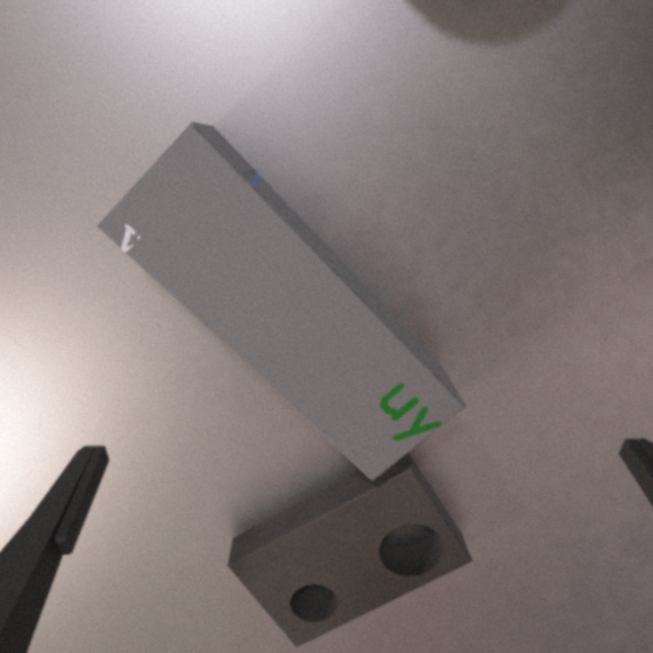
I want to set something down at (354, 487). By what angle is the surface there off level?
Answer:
Roughly 90 deg
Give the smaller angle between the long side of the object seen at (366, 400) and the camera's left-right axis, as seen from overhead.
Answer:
Roughly 47 deg
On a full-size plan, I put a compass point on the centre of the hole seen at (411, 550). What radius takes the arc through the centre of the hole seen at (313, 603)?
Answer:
Roughly 46 mm
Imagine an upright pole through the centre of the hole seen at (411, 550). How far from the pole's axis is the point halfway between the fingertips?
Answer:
Roughly 100 mm
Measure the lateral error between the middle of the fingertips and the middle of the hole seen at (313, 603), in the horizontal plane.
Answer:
Roughly 122 mm
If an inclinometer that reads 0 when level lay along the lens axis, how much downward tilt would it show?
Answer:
Roughly 71 deg
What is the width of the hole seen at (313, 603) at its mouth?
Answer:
Roughly 20 mm
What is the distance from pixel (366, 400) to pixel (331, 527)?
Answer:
Roughly 66 mm
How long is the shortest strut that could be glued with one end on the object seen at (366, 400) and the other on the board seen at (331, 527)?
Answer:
Roughly 15 mm
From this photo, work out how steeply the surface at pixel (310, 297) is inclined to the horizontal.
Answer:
Roughly 0 deg
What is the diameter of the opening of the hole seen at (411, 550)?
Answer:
Roughly 25 mm
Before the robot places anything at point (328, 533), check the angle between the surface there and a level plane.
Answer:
Roughly 0 deg
